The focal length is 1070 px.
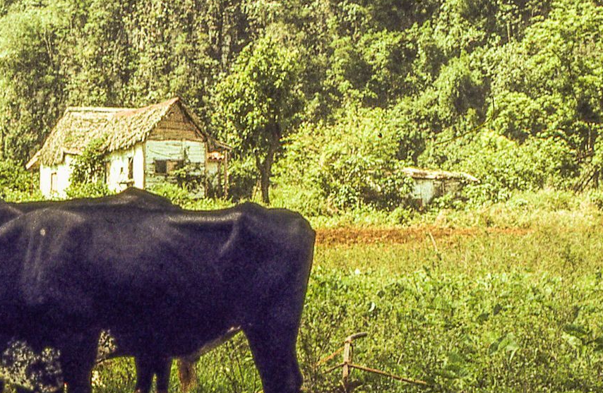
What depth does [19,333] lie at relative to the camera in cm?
658

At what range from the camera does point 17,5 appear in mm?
48269

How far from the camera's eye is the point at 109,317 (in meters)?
6.75

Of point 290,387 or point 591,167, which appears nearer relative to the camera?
point 290,387

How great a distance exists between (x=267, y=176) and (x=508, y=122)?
14865mm

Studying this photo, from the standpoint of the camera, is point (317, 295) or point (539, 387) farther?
point (317, 295)

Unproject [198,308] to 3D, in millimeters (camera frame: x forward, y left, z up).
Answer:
(6953, 677, -736)

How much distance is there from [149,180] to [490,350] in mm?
18532

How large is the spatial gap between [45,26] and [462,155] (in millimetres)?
18690

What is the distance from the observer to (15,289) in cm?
655

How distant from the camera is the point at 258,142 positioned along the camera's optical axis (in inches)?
1278

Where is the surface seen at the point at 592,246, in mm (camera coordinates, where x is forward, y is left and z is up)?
(18348, -4748, -851)

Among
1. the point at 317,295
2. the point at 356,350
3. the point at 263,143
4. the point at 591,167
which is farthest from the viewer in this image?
the point at 591,167

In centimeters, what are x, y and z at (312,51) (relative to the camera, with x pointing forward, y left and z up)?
(5474, -48, 728)

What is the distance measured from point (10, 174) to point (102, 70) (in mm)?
18003

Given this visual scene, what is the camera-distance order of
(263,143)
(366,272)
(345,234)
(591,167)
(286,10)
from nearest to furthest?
(366,272), (345,234), (263,143), (591,167), (286,10)

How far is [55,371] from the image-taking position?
658 cm

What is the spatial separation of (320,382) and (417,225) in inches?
666

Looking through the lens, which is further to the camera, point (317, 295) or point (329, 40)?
point (329, 40)

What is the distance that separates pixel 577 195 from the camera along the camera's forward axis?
31267 millimetres

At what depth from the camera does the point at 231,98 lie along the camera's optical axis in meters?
32.8

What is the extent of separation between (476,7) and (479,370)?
169ft

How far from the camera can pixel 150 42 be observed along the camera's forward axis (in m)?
40.7
